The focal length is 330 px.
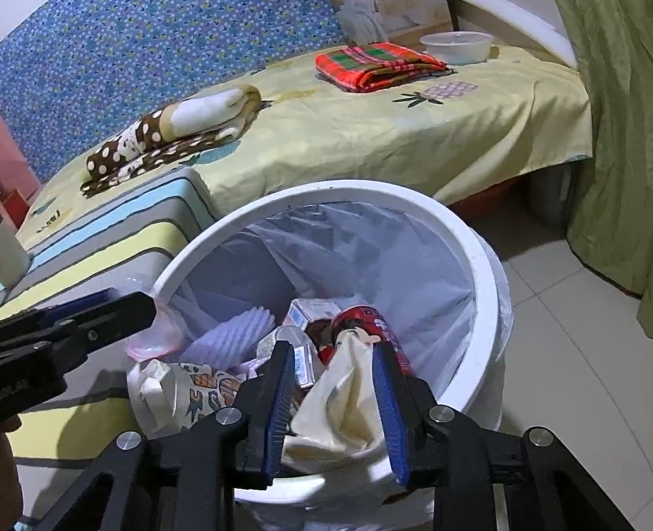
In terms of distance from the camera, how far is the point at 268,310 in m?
0.312

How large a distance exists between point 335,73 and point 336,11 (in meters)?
0.621

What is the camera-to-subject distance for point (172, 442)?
71 mm

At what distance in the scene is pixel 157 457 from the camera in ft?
0.215

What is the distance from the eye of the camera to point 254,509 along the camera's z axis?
14.8 cm

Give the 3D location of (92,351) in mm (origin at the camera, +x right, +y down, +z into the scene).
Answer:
(-103, 37, 118)

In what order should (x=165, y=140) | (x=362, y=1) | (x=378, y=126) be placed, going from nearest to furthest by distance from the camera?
1. (x=378, y=126)
2. (x=165, y=140)
3. (x=362, y=1)

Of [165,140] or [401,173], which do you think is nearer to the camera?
[401,173]

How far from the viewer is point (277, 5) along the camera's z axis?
3.527 feet

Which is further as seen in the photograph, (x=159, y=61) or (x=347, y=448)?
(x=159, y=61)

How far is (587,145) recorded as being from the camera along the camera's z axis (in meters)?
0.529

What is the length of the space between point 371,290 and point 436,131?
373 millimetres

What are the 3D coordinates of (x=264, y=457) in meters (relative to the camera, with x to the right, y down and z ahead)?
(-0.015, 0.045, 0.068)

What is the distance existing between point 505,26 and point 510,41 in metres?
0.054

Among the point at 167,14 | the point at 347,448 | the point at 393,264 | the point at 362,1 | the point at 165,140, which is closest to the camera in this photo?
the point at 347,448

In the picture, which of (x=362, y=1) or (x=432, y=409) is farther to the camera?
(x=362, y=1)

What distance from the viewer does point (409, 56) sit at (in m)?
0.749

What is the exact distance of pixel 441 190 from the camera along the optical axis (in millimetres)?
601

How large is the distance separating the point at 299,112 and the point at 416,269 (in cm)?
57.7

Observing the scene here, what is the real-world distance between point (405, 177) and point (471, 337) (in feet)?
1.529

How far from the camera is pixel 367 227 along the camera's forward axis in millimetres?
279

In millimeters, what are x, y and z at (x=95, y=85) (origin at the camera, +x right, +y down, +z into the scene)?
(-1013, -794, 1048)

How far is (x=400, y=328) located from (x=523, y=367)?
1.671 feet
